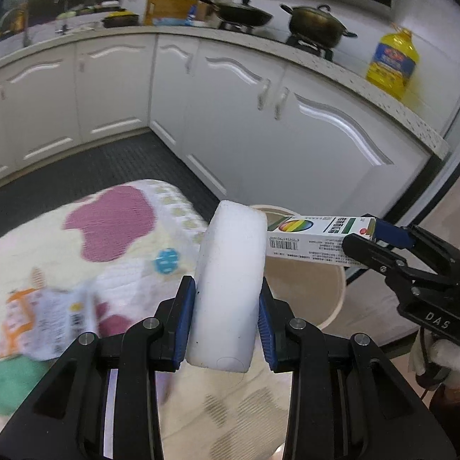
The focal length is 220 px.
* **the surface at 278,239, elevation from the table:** 79 mm
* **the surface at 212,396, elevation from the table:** 0 mm
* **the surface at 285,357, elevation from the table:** 151 mm
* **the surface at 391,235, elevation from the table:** 131 mm
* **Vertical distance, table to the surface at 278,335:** 147 mm
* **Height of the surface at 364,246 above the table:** 135 mm
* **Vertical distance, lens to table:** 225 mm
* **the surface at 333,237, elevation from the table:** 117 mm
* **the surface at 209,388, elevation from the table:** 0 mm
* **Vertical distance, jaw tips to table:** 103 mm
